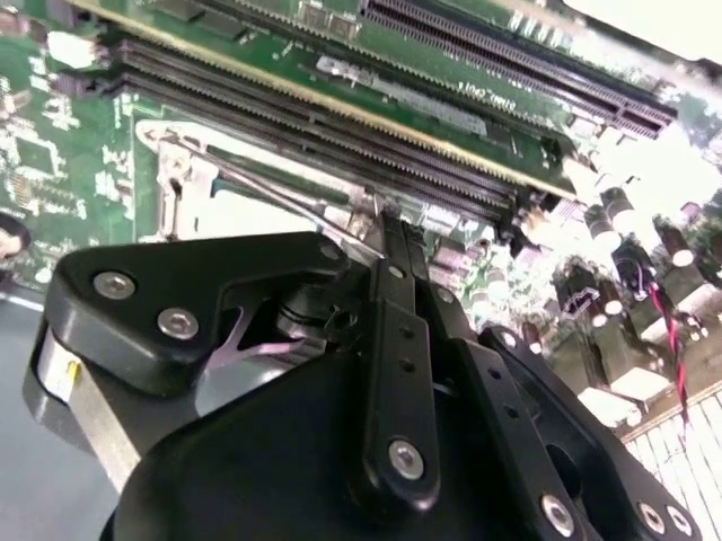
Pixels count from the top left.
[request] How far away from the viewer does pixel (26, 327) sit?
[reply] 217 mm
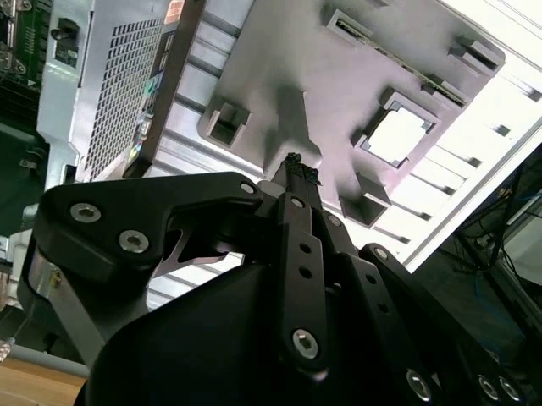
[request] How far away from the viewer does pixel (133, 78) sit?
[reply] 232 mm
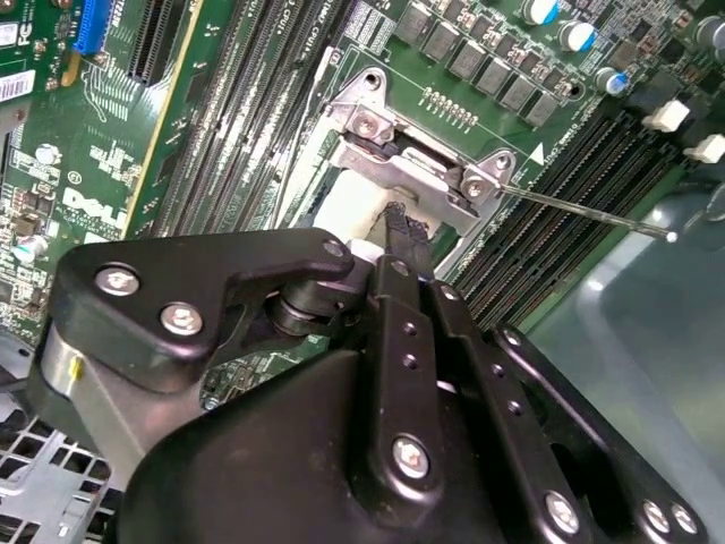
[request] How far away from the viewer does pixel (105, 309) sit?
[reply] 65 mm
